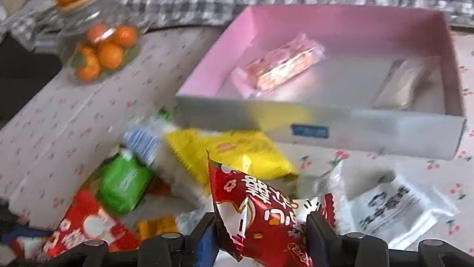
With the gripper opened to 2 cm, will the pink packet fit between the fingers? no
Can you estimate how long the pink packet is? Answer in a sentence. It's about 10.3 cm long.
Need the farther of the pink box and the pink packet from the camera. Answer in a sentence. The pink packet is farther.
